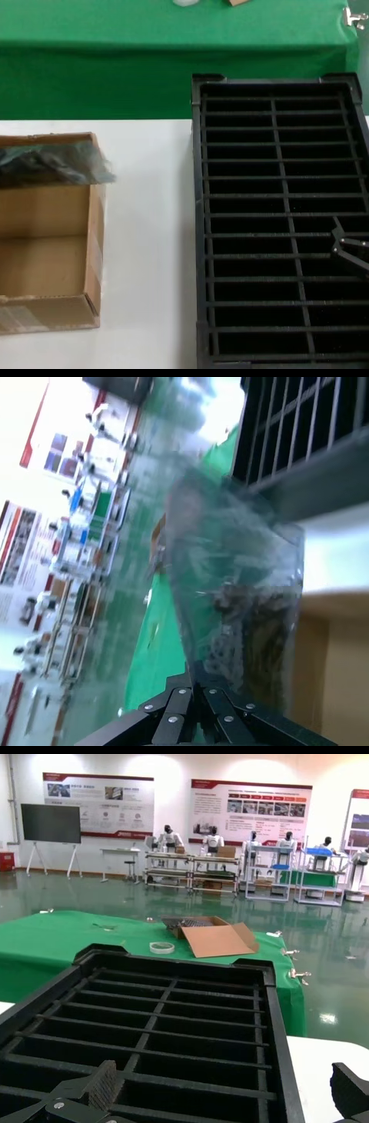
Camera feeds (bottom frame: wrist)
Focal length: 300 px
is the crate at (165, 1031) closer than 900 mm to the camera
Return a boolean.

True

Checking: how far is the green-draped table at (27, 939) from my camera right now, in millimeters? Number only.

937

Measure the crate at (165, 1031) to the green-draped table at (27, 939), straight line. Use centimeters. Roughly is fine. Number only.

71

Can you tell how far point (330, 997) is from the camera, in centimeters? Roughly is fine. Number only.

243

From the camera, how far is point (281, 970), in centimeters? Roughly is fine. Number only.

79

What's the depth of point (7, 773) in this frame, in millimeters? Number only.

6477

